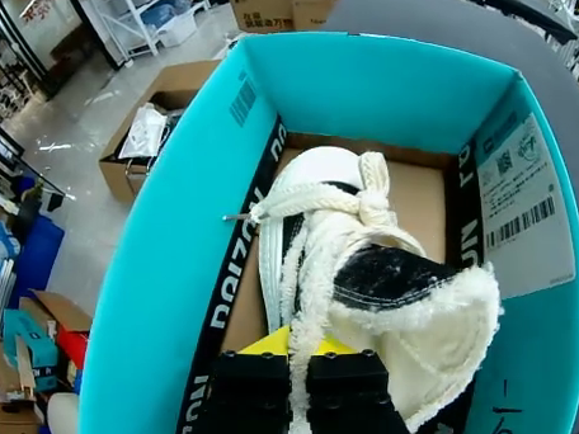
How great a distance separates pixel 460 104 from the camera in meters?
0.176

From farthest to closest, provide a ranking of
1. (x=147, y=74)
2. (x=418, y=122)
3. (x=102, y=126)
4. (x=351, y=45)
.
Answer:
1. (x=147, y=74)
2. (x=102, y=126)
3. (x=418, y=122)
4. (x=351, y=45)

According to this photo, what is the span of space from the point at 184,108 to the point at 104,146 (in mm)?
970

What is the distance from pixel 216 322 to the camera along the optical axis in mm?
178

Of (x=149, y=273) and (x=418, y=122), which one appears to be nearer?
(x=149, y=273)

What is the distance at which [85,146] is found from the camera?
67.13 inches

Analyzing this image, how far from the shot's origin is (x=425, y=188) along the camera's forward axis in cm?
24.8

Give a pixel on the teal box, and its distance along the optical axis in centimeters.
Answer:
(165, 251), 13.0 centimeters

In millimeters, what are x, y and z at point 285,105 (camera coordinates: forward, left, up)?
(234, 5, 103)

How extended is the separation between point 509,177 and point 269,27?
6.201 ft

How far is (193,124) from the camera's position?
14.1 centimetres

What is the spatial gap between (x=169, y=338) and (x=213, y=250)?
6.4 centimetres

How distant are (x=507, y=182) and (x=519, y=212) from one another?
0.029 metres

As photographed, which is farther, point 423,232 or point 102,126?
point 102,126

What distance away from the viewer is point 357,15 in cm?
45.1

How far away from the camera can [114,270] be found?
0.100m

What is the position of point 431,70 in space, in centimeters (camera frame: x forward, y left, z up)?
(15.8, -10.3, 11.1)

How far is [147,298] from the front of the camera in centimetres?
11.9
